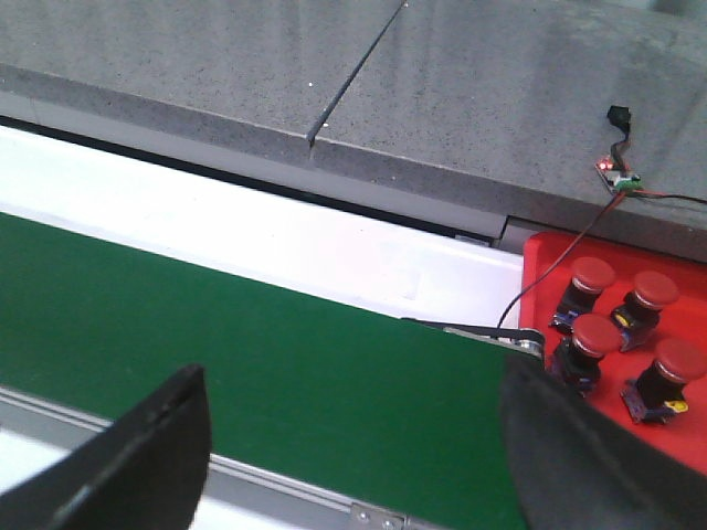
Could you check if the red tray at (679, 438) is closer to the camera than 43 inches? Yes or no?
Yes.
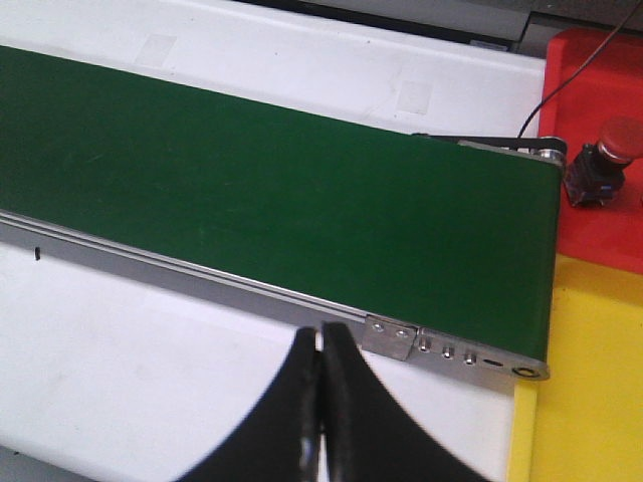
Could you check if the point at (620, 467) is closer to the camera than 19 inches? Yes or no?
Yes.
